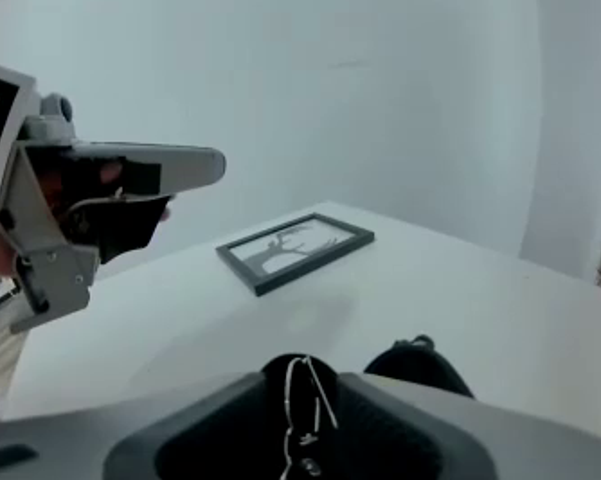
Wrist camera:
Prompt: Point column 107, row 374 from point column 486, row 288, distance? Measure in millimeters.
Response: 401

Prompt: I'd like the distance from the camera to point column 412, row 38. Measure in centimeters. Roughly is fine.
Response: 49

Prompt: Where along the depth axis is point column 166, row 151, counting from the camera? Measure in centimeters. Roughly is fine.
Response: 15

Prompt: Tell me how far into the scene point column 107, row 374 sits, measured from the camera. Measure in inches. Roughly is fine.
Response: 8

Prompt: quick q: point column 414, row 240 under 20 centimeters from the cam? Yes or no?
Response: no

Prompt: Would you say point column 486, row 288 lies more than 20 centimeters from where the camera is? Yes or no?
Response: yes

